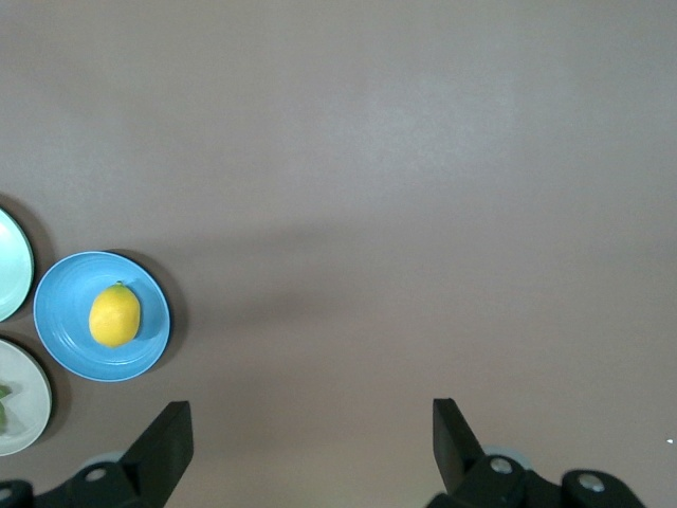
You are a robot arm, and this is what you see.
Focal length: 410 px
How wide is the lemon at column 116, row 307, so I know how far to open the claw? approx. 0.079 m
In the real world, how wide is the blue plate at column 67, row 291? approx. 0.197 m
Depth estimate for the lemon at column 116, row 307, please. approx. 0.558 m
